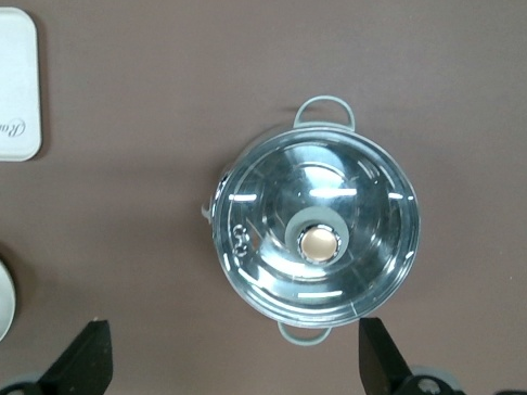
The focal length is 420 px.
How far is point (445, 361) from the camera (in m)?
0.648
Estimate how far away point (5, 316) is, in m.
0.657
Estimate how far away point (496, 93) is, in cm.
59.0
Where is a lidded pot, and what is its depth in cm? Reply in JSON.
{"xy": [315, 237], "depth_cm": 44.1}
